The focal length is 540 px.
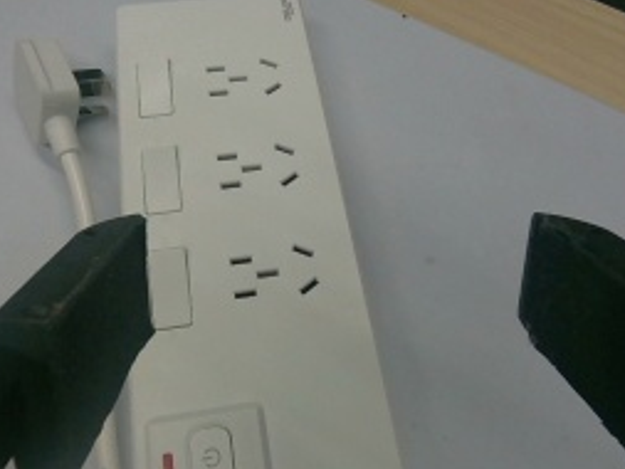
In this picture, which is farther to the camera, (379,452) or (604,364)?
(379,452)

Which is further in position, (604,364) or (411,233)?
(411,233)

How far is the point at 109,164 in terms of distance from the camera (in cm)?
23.3

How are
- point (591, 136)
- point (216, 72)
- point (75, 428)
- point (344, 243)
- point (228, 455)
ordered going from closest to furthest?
point (75, 428), point (228, 455), point (344, 243), point (216, 72), point (591, 136)

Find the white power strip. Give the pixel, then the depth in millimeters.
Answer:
(250, 265), 195 millimeters

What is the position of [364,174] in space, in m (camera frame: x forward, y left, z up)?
(0.243, -0.023, 0.028)

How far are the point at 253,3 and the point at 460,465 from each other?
0.693ft

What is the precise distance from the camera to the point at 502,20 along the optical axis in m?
0.32

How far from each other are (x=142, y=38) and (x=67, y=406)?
19.9 cm

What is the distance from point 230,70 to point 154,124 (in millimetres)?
41

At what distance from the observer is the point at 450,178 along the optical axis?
0.25m

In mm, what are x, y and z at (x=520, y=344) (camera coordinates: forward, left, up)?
(221, -83, -44)

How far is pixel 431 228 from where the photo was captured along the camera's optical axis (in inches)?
9.30

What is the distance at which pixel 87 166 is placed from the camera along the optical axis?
0.23 metres

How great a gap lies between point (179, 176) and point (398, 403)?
0.12 metres

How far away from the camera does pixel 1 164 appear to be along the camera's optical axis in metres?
0.23

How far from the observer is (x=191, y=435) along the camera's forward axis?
17.1cm

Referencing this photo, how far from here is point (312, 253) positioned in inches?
7.87
